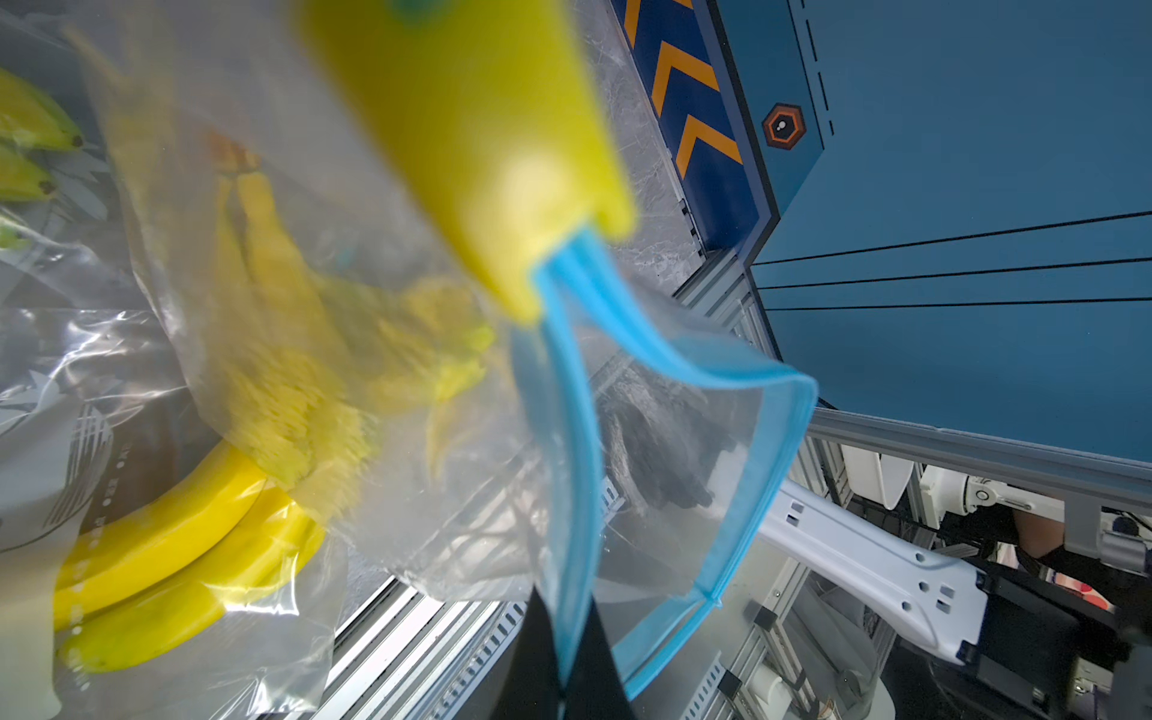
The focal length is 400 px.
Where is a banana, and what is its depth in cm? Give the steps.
Pixel: (117, 561)
Opposite edges: (133, 511), (174, 572)
Apparent size = √((174 − 133)² + (572 − 511)²) = 73 px
Real size ≈ 3.6 cm
Depth = focal length × real size / apparent size = 400 × 3.6 / 73 = 19.7 cm
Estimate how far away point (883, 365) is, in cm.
52.0
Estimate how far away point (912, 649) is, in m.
0.282
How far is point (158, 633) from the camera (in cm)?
20.5
